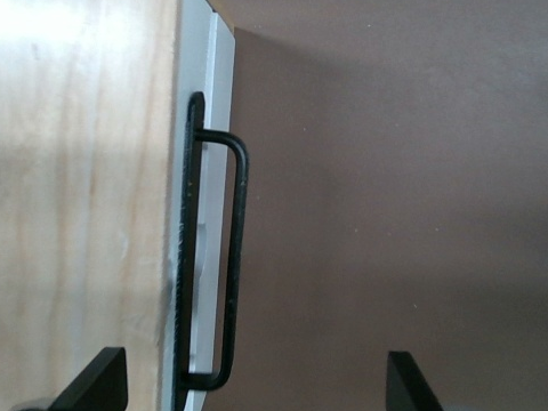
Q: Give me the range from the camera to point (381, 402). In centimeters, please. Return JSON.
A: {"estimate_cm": 46.1}
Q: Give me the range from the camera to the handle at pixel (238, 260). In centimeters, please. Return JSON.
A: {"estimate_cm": 27.7}
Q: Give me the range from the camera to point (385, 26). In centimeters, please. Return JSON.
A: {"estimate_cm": 39.1}
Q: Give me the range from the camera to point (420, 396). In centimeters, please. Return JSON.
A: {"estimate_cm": 11.8}
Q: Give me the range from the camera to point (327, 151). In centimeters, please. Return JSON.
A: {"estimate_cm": 41.4}
